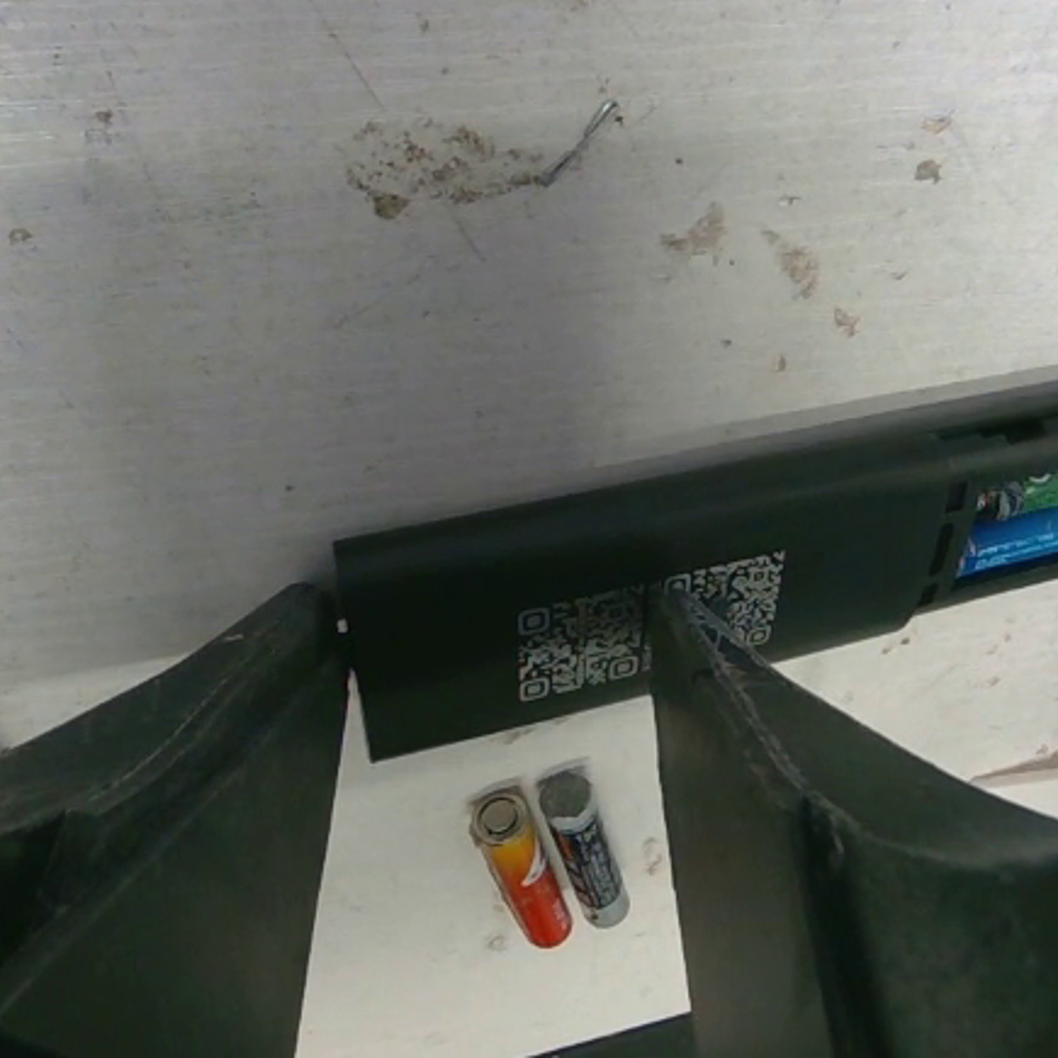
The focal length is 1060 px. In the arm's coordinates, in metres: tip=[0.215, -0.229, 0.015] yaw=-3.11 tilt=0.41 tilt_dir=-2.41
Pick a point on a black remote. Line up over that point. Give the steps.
Black remote: at (769, 560)
Spot straight below the gripper: (490, 606)
Error right in the image ≈ 0.040 m
Error up in the image ≈ 0.003 m
Image right, in the arm's axes = (cos(yaw), sin(yaw)) = (cos(-3.11), sin(-3.11)) = (-1.000, -0.032)
Image up, in the arm's axes = (-sin(yaw), cos(yaw)) = (0.032, -1.000)
Move = error right × image right + error up × image up = 0.040 × (-1.000, -0.032) + 0.003 × (0.032, -1.000) = (-0.040, -0.004) m
Goal = tip + move = (0.215, -0.229) + (-0.040, -0.004) = (0.175, -0.233) m
Length of the move = √((-0.040)² + (-0.004)²) = 0.040 m
Lined up before the move (within 0.02 m)? 0.040 ≥ 0.02, so no
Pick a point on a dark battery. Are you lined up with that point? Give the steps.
Dark battery: at (584, 847)
Spot straight below the gripper: (490, 606)
Error right in the image ≈ 0.017 m
Error up in the image ≈ -0.066 m
Image right, in the arm's axes = (cos(yaw), sin(yaw)) = (cos(-3.11), sin(-3.11)) = (-1.000, -0.032)
Image up, in the arm's axes = (-sin(yaw), cos(yaw)) = (0.032, -1.000)
Move = error right × image right + error up × image up = 0.017 × (-1.000, -0.032) + (-0.066) × (0.032, -1.000) = (-0.019, 0.065) m
Goal = tip + move = (0.215, -0.229) + (-0.019, 0.065) = (0.196, -0.164) m
Length of the move = √((-0.019)² + 0.065²) = 0.068 m
Lined up (within 0.02 m)? 0.068 ≥ 0.02, so no
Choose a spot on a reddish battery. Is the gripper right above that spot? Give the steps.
Reddish battery: at (524, 871)
Spot straight below the gripper: (490, 606)
Error right in the image ≈ 0.005 m
Error up in the image ≈ -0.067 m
Image right, in the arm's axes = (cos(yaw), sin(yaw)) = (cos(-3.11), sin(-3.11)) = (-1.000, -0.032)
Image up, in the arm's axes = (-sin(yaw), cos(yaw)) = (0.032, -1.000)
Move = error right × image right + error up × image up = 0.005 × (-1.000, -0.032) + (-0.067) × (0.032, -1.000) = (-0.007, 0.067) m
Goal = tip + move = (0.215, -0.229) + (-0.007, 0.067) = (0.208, -0.162) m
Length of the move = √((-0.007)² + 0.067²) = 0.067 m
Lined up (within 0.02 m)? 0.067 ≥ 0.02, so no
